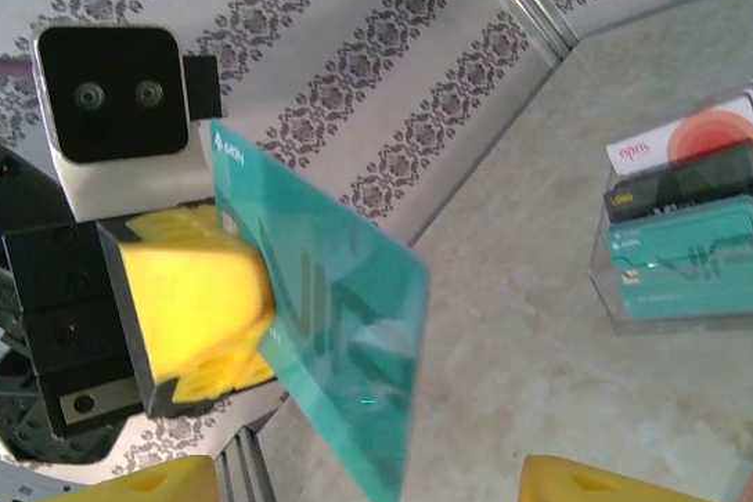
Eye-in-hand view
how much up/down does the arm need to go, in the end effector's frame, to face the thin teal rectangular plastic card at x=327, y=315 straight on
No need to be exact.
up 2 cm
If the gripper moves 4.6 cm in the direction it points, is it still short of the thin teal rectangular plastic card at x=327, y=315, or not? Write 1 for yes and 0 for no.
0
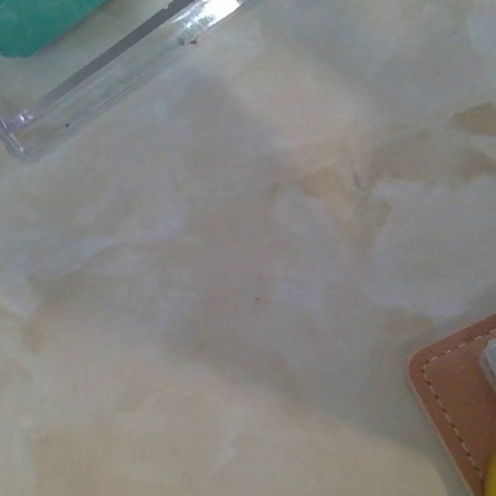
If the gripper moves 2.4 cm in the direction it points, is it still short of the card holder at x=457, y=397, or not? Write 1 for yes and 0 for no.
0
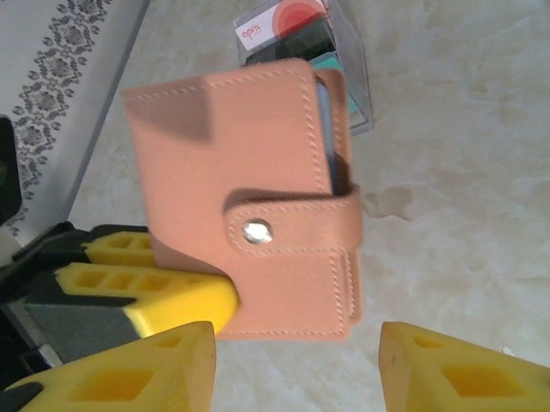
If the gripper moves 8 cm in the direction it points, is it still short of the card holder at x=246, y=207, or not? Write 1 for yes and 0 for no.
0
